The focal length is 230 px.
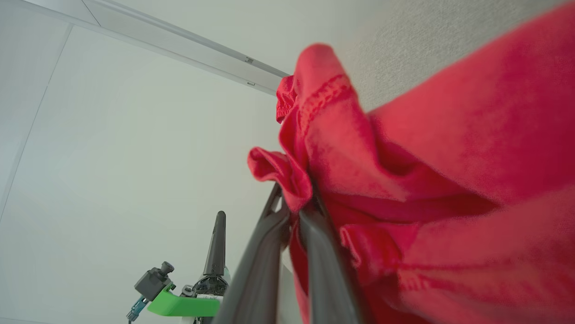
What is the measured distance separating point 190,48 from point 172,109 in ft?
1.011

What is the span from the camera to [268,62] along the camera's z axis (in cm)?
110.1

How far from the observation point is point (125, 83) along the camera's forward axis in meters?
1.005

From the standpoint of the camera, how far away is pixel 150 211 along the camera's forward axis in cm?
101.8

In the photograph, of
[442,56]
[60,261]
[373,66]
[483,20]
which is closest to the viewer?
[483,20]

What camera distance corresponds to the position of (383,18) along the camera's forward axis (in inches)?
15.07

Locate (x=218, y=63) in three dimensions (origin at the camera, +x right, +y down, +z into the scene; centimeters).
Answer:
(-34.2, -48.5, 112.6)

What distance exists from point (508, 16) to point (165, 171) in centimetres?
114.6

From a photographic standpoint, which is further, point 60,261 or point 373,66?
point 60,261

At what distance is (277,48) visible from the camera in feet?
3.198

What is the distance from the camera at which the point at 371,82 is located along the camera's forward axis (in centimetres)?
34.5

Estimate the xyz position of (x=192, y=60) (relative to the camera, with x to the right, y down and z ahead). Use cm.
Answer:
(-45.6, -49.0, 109.2)

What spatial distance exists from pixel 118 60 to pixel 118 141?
14.34 inches

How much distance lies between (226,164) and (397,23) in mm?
931

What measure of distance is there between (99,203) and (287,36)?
105.9cm

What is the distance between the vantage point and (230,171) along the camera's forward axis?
1126 millimetres

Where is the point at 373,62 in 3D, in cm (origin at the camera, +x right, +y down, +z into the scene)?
(13.6, -15.8, 36.3)

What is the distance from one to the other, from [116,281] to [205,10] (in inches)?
47.10

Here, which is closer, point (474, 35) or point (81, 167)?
point (474, 35)

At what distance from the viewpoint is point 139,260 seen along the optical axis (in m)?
1.002

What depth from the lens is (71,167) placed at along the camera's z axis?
935mm

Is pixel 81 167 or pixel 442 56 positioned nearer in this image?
pixel 442 56

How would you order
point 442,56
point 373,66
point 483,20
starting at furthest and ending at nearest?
point 373,66
point 442,56
point 483,20
